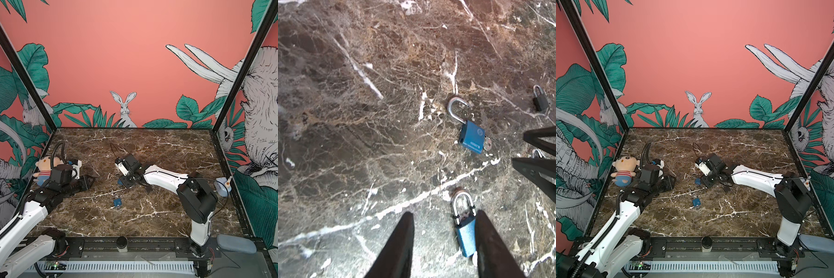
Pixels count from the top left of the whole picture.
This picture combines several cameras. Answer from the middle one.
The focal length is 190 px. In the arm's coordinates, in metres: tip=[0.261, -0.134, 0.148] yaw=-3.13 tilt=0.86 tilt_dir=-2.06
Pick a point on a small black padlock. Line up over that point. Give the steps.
Small black padlock: at (541, 100)
Where the gripper would land: (379, 192)
Error right in the picture ≈ 0.303 m
Error up in the picture ≈ 0.148 m
Picture right, in the arm's axes = (cos(yaw), sin(yaw)) = (cos(-3.13), sin(-3.13)) = (-1.000, -0.012)
Picture up, in the arm's axes = (-sin(yaw), cos(yaw)) = (0.012, -1.000)
Move = error right × picture right + error up × picture up = 0.303 × (-1.000, -0.012) + 0.148 × (0.012, -1.000) = (-0.301, -0.152) m
New position = tip + move = (0.261, -0.134) + (-0.301, -0.152) = (-0.040, -0.286) m
Length of the move = √((-0.301)² + (-0.152)²) = 0.337 m
Lined up before moving (within 0.02 m)? 0.337 ≥ 0.02, so no
